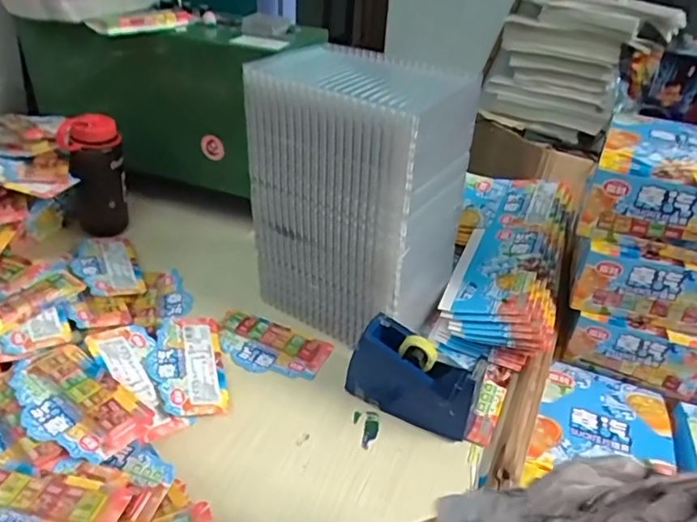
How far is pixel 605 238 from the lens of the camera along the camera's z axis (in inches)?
24.82

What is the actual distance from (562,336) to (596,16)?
1352mm

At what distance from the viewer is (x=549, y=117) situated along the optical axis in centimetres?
192.8

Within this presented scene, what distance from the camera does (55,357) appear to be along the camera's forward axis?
1.808ft

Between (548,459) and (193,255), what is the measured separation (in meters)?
0.556

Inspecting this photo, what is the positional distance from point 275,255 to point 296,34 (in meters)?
0.356

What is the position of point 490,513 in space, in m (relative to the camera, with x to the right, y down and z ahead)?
(0.081, 0.143, 0.315)

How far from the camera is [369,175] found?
0.523 m

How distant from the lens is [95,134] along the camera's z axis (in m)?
0.728

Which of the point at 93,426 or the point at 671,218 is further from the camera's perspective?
the point at 671,218

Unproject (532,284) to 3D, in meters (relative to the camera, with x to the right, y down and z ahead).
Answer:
(0.219, 0.028, 0.660)

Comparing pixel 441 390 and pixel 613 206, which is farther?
pixel 613 206

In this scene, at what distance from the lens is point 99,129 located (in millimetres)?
728

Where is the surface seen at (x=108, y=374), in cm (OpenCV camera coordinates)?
(-24.7, 11.6, 56.9)

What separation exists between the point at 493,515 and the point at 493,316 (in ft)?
1.139

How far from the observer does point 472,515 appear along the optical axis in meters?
0.319

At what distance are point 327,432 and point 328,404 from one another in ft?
0.124

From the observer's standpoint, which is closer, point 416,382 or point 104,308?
point 416,382

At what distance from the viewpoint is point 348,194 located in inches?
21.57

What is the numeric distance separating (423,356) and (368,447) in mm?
106

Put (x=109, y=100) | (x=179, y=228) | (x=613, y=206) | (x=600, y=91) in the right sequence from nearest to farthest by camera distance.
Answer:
(x=613, y=206) < (x=179, y=228) < (x=109, y=100) < (x=600, y=91)

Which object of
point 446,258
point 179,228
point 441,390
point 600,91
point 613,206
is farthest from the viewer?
point 600,91

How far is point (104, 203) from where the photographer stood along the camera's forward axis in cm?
78.2
